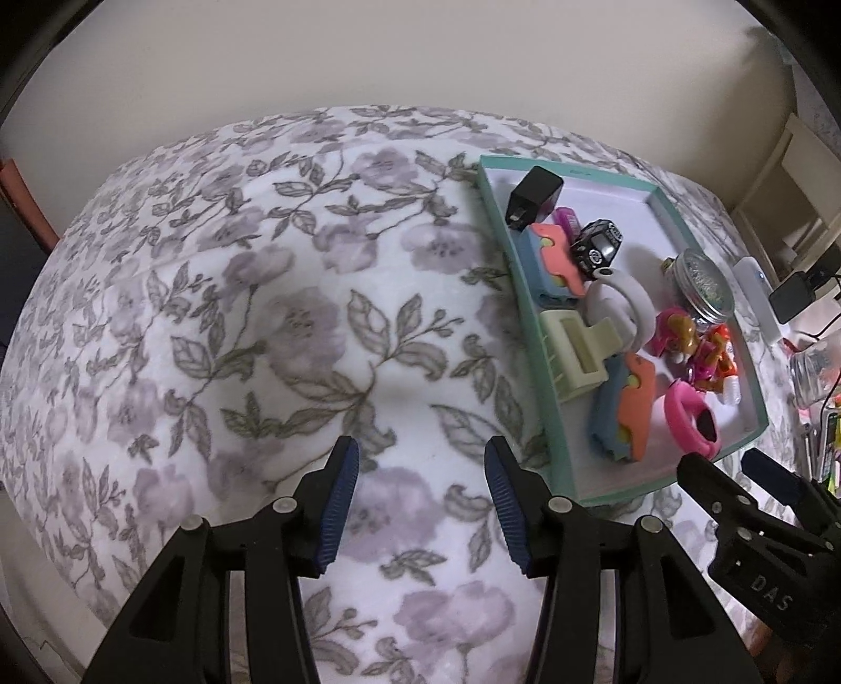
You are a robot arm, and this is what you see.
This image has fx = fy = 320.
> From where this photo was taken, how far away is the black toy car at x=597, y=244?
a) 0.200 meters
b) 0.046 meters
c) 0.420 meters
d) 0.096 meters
a
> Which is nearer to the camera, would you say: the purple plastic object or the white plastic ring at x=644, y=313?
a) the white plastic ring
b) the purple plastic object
a
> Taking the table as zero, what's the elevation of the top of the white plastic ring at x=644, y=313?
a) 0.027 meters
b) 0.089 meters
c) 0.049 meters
c
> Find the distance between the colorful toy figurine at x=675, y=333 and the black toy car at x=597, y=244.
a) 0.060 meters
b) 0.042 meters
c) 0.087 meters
c
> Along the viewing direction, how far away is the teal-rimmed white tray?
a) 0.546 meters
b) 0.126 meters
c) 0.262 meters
c
